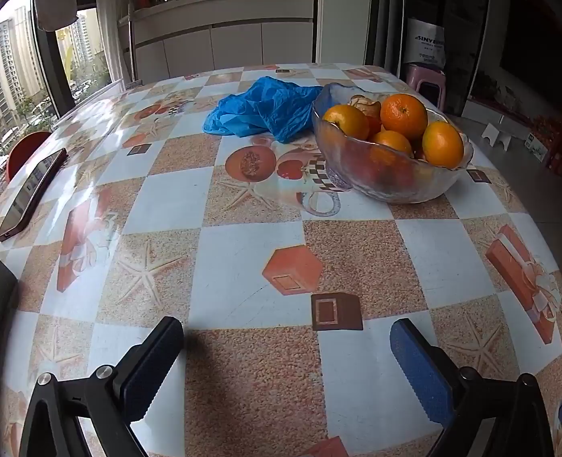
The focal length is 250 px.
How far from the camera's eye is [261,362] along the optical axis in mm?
103

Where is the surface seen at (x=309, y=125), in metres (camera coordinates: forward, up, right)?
(0.226, 0.100, 0.028)

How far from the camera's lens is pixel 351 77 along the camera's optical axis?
15.36 inches

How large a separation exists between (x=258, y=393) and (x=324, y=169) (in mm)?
166

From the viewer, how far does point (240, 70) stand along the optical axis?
1.405ft

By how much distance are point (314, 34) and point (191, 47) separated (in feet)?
2.343

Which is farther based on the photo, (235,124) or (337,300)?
(235,124)

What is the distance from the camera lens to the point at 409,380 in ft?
0.264

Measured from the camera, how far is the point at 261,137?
231 mm

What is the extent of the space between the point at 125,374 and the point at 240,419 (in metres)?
0.056

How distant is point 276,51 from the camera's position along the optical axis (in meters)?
1.203

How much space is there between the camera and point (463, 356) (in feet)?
0.315

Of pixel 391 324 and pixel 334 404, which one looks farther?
pixel 391 324

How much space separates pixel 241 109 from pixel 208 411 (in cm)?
24.0

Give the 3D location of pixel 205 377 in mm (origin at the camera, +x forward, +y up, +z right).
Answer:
(97, -69, -36)

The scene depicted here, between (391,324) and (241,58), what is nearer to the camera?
(391,324)

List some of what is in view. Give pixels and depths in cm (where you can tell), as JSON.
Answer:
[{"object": "crumpled blue plastic bag", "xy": [261, 110], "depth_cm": 21.2}, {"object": "phone", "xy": [31, 195]}, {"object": "clear glass bowl", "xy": [400, 183]}]

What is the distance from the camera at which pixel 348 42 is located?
106.2 centimetres
